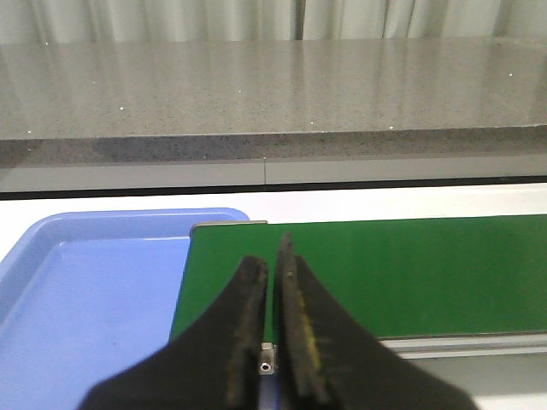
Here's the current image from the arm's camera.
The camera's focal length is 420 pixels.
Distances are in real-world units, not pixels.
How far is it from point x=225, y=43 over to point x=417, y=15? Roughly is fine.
I'd say 19 inches.
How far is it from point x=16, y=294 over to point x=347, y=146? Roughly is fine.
I'd say 17 inches.
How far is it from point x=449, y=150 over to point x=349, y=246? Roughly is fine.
I'd say 11 inches.
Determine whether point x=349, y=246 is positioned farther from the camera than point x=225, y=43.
nope
